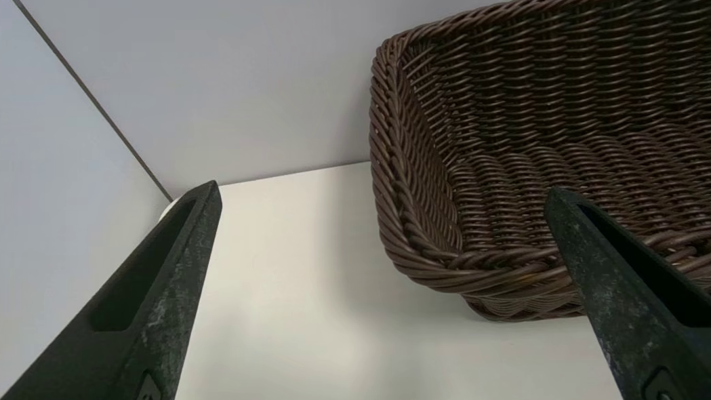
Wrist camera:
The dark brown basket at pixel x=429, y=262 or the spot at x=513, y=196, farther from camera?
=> The spot at x=513, y=196
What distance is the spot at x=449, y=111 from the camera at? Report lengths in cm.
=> 31.4 centimeters
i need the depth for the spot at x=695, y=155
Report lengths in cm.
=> 28.3 centimeters
